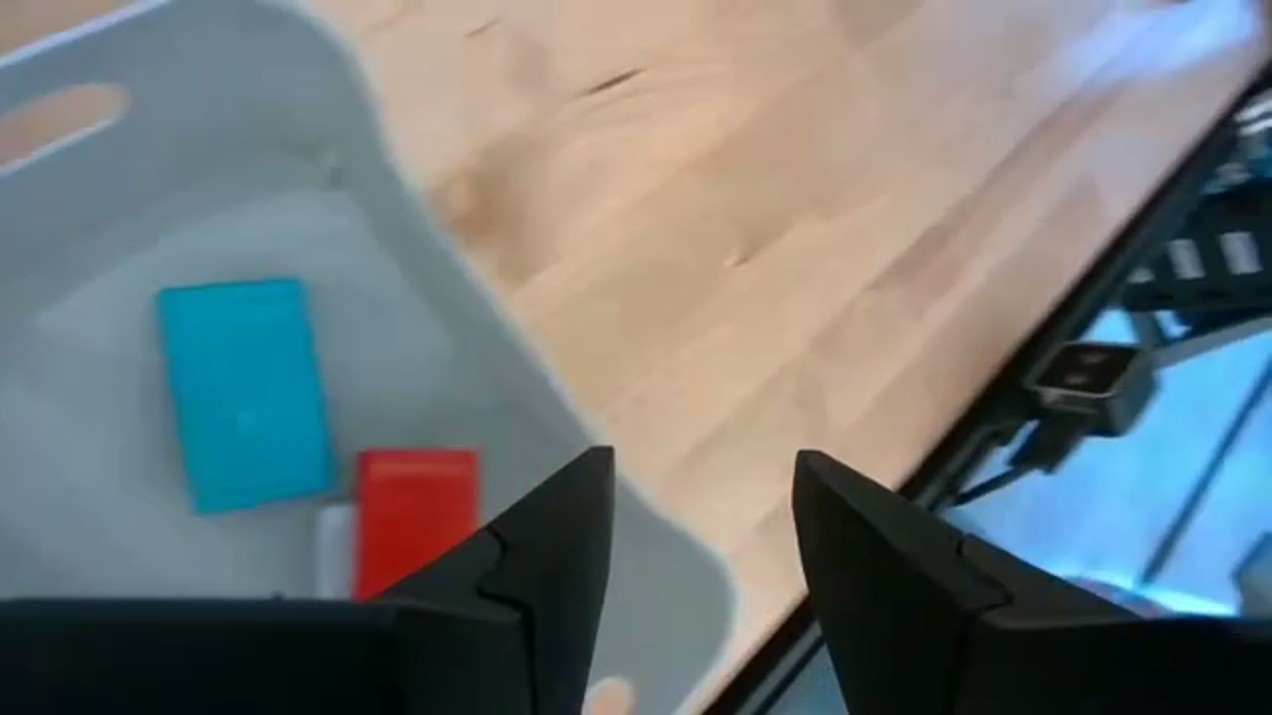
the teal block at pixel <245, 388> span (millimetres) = 62
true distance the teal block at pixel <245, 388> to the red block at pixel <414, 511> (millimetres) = 57
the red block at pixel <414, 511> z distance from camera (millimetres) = 185
